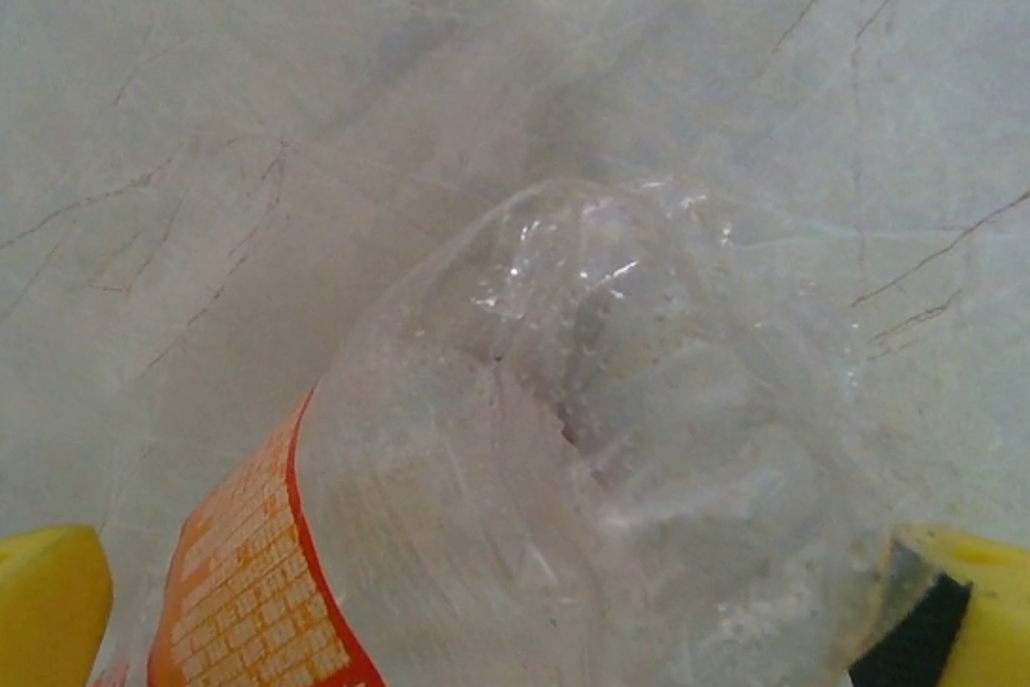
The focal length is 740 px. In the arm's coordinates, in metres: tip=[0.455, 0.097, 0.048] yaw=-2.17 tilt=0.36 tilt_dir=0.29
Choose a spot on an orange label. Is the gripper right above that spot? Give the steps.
Orange label: pixel (257, 650)
Spot straight below the gripper: (467, 559)
Offset right in the picture ~ -0.019 m
Offset up in the picture ~ -0.004 m
Picture right, in the arm's axes = (cos(yaw), sin(yaw)) = (cos(-2.17), sin(-2.17)) = (-0.564, -0.826)
Picture up, in the arm's axes = (-sin(yaw), cos(yaw)) = (0.826, -0.564)
Move = offset right * picture right + offset up * picture up = -0.019 * (-0.564, -0.826) + (-0.004) * (0.826, -0.564) = (0.007, 0.018) m
Goal = tip + move = (0.455, 0.097) + (0.007, 0.018) = (0.462, 0.115) m
Distance to move = sqrt(0.007**2 + 0.018**2) = 0.019 m
Lined up (within 0.02 m)? 0.019 < 0.02, so yes
